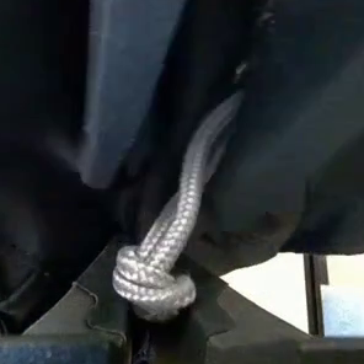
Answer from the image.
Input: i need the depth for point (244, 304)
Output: approx. 7.0 cm
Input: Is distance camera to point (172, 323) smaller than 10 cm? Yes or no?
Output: yes
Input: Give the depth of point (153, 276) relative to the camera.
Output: approx. 7.3 cm
